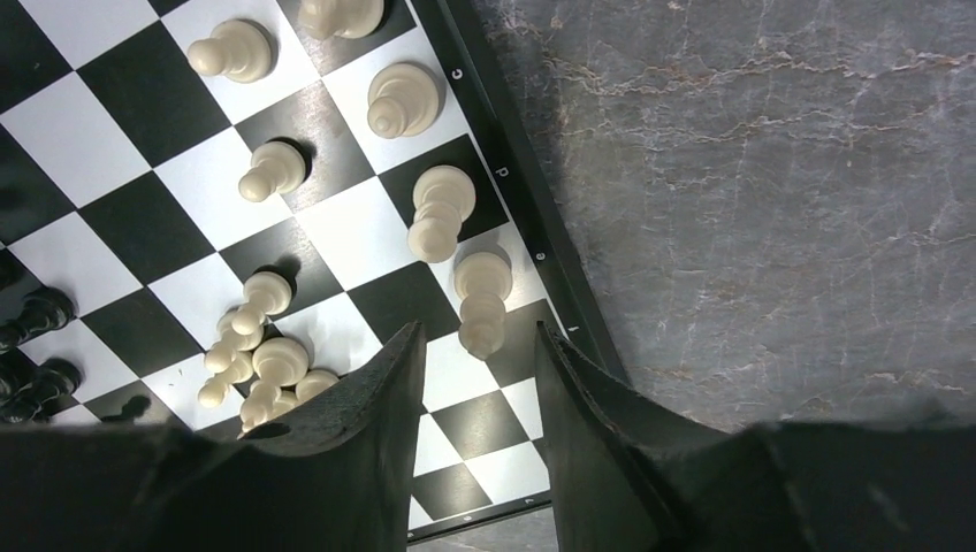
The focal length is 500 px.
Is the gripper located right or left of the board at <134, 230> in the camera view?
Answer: right
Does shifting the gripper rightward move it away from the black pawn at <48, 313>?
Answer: yes
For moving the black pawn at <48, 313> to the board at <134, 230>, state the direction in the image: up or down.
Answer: up
